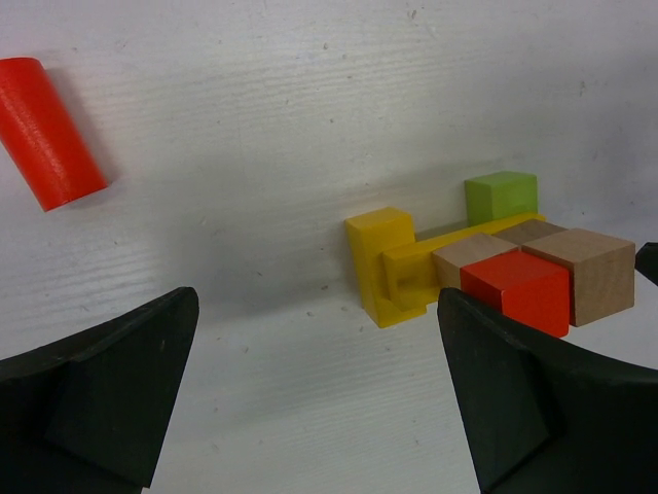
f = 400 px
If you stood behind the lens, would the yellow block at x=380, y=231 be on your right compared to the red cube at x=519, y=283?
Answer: no
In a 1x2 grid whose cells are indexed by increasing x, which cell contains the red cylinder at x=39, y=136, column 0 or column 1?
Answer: column 0
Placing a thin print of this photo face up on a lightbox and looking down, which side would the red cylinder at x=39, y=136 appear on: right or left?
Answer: left
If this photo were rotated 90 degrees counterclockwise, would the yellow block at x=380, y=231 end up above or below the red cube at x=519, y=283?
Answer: below
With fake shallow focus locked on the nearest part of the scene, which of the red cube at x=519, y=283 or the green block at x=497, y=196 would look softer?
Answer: the green block
